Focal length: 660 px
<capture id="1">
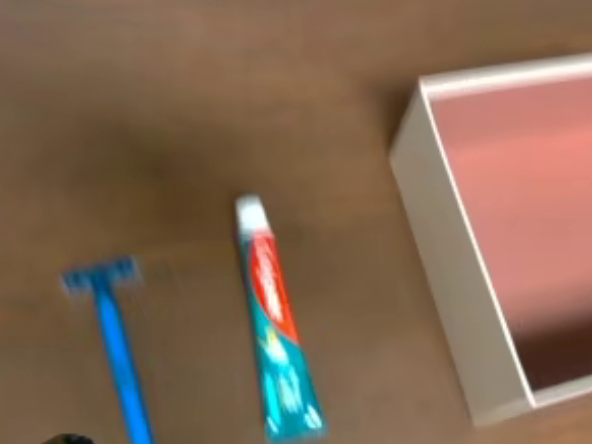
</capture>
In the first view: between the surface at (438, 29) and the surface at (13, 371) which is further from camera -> surface at (438, 29)
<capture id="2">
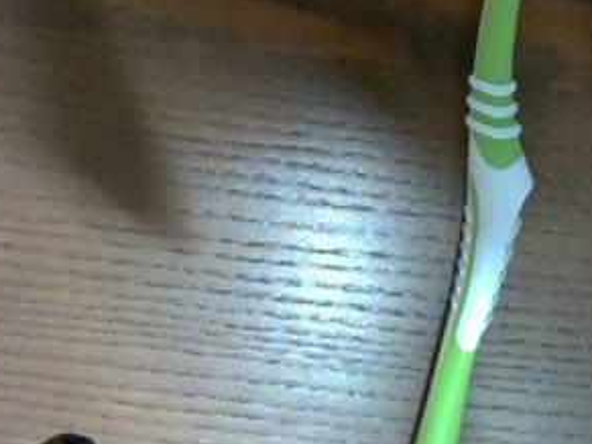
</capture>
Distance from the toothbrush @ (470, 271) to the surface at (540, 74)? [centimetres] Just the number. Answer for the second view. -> 3.7
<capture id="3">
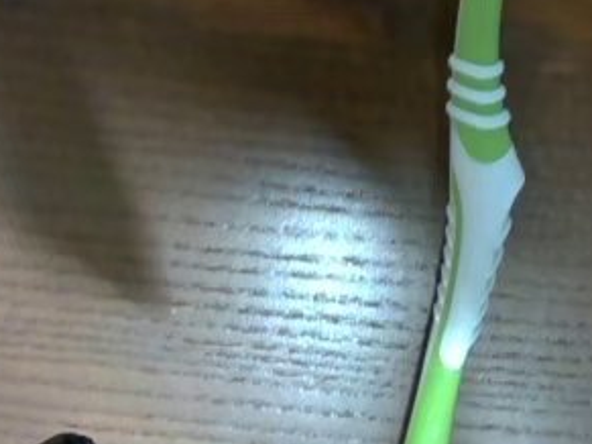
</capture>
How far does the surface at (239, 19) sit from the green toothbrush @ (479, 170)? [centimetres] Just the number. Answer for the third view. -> 4.3
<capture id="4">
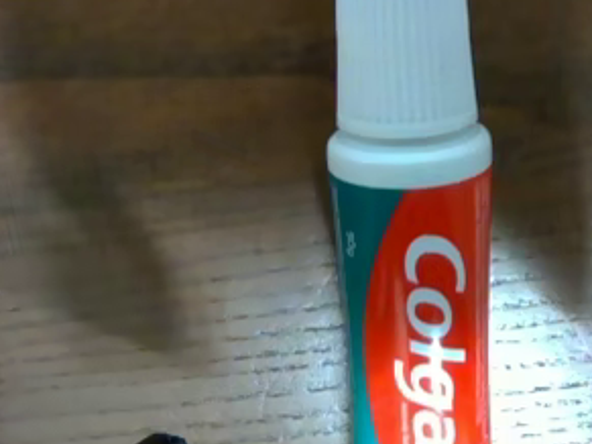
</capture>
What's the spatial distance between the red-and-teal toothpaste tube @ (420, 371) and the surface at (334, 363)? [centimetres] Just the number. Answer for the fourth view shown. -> 2.7
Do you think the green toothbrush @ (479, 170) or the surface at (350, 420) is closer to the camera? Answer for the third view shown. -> green toothbrush @ (479, 170)
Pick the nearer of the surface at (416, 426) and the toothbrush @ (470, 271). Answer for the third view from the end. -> toothbrush @ (470, 271)
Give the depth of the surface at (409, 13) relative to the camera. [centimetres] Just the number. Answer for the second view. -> 11.1
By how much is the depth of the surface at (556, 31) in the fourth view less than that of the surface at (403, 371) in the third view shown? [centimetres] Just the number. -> 3.3
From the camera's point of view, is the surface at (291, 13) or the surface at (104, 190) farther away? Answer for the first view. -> surface at (291, 13)
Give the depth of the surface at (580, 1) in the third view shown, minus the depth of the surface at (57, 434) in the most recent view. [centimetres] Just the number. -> -2.9
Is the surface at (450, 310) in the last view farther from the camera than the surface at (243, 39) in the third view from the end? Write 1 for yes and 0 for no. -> 0
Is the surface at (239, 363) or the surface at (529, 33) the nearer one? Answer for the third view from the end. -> surface at (529, 33)
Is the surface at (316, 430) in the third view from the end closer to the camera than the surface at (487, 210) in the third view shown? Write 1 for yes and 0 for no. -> 0
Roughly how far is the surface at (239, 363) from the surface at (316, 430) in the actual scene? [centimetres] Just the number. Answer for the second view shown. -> 2.4
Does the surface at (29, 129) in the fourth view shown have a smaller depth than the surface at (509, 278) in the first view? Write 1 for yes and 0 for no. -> 1
